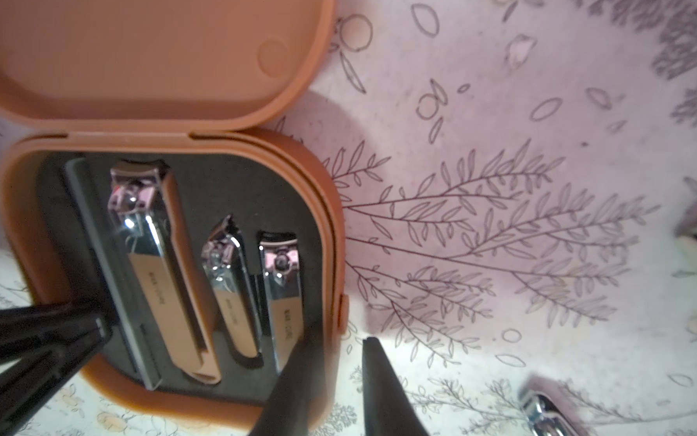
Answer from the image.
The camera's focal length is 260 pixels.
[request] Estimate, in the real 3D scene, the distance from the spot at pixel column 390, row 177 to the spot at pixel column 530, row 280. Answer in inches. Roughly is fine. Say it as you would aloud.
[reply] Two inches
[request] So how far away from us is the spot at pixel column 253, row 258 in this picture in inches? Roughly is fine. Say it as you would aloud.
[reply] Three inches
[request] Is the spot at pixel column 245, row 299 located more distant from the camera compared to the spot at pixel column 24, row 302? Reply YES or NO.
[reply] NO
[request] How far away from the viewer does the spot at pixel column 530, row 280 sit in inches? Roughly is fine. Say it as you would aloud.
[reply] Four inches
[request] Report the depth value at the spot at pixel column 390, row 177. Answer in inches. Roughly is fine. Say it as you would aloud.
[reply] Three inches
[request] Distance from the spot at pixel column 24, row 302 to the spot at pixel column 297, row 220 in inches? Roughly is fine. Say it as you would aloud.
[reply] Six inches
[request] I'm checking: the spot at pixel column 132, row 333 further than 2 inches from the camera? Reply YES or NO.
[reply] YES
